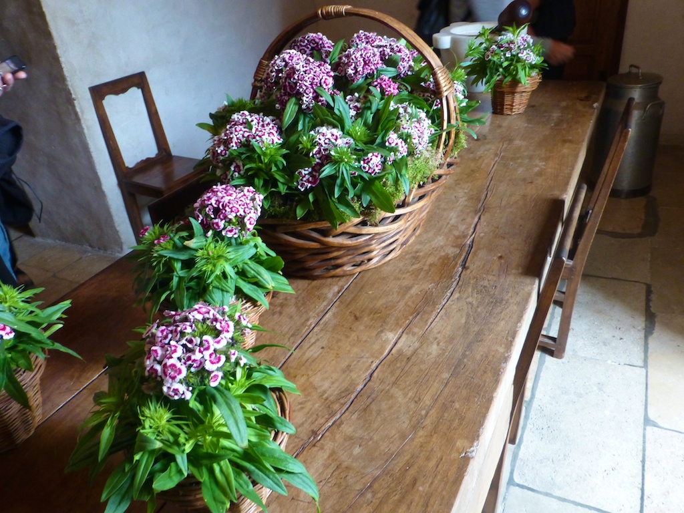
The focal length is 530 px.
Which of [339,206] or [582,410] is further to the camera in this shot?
[582,410]

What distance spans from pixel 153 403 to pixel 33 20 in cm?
233

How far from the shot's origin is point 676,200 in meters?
3.17

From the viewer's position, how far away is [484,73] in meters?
2.03

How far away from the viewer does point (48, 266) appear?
2.99m

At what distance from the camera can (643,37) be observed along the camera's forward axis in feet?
11.5

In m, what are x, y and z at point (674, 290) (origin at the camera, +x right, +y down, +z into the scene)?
(1.53, 0.15, 2.45)

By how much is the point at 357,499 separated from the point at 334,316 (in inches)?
16.5

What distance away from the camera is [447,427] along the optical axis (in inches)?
33.6

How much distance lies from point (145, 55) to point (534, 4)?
1956 millimetres

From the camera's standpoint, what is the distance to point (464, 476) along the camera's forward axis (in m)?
0.78

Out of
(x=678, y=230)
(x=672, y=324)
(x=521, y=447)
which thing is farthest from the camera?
(x=678, y=230)

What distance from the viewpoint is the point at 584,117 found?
81.9 inches

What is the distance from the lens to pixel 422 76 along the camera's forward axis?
1.39 meters

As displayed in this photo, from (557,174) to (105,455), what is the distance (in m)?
1.44

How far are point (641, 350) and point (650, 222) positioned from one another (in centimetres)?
113

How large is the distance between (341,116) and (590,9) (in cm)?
319

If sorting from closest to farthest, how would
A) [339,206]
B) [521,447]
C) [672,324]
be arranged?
[339,206] → [521,447] → [672,324]

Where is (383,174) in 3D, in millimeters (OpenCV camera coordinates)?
(82, -162, 1054)

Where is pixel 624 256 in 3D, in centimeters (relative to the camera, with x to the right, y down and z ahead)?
(144, 0, 271)

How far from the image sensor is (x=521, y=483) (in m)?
1.71

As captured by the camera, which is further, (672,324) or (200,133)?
(200,133)

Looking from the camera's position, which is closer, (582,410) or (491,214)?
(491,214)
